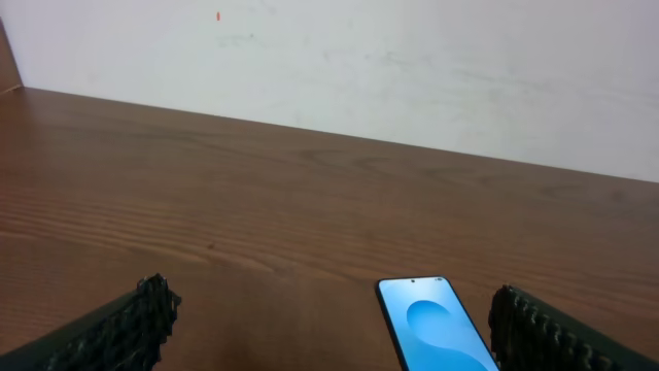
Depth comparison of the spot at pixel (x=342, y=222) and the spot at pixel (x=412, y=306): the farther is the spot at pixel (x=342, y=222).
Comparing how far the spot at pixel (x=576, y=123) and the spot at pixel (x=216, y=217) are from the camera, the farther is the spot at pixel (x=576, y=123).
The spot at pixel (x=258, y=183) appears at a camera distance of 44 centimeters.
